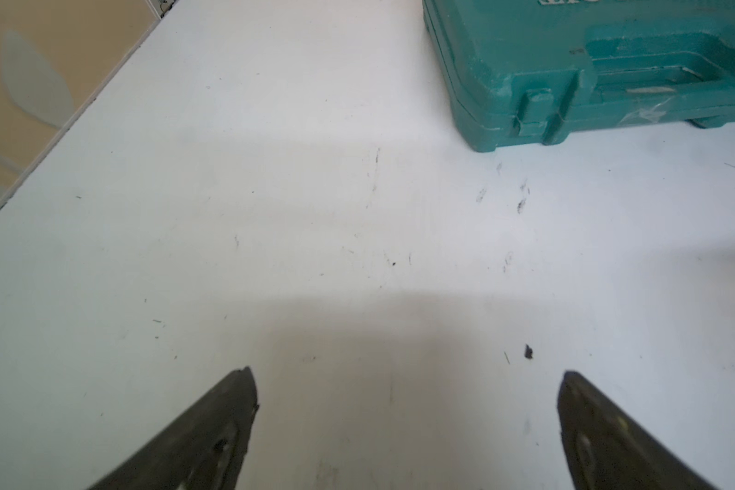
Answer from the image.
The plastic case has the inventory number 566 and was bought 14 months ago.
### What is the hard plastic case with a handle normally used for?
Storing and carrying tools

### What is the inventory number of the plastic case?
The inventory number of the plastic case is 566.

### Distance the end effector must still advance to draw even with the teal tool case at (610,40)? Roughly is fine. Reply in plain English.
The forward distance from the fingertips along the gripper's pointing direction to the teal tool case at (610,40) is 16 cm.

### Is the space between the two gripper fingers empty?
Yes, the gripper is not holding anything.

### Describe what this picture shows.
A teal plastic case sits at the upper right of a scuffed white surface, with two dark gripper fingers reaching in from the bottom and a tan patterned area in the upper left corner.

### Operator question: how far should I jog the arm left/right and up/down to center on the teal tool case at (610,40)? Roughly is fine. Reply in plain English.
Getting the TCP in line with the teal tool case at (610,40) takes 13 cm to the right and 9 cm up.

